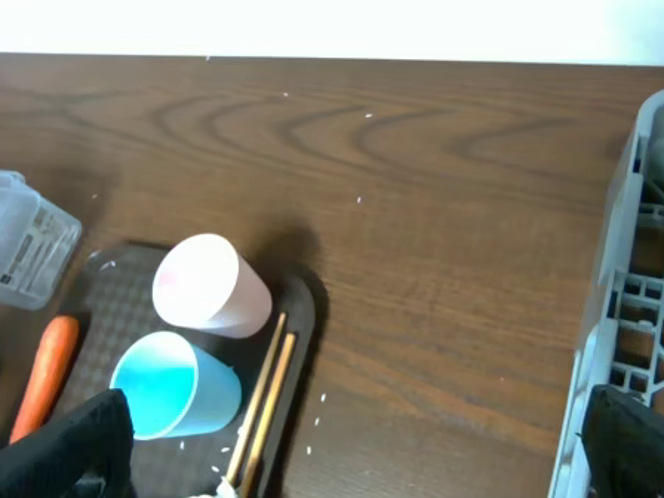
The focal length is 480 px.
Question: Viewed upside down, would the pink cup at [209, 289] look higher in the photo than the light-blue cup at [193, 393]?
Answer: no

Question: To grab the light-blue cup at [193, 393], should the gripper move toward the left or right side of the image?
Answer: left

